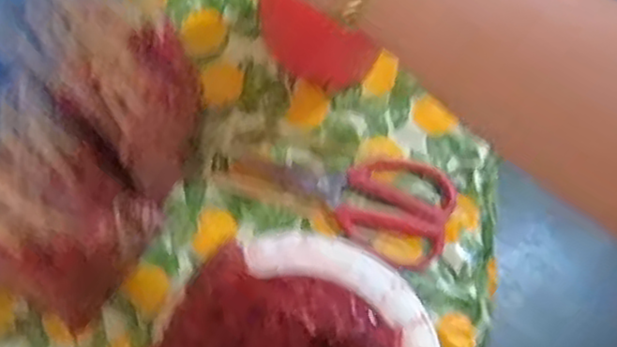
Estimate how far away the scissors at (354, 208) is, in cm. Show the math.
Opposite edges: (218, 153), (432, 261)
Physical span across the view ≈ 22.2 cm
Apparent span = √((432 - 218)² + (261 - 153)²) = 240 px
Focal length ≈ 740 px
Depth = focal length · physical span / apparent span = 740 · 22.2 / 240 = 68.5 cm
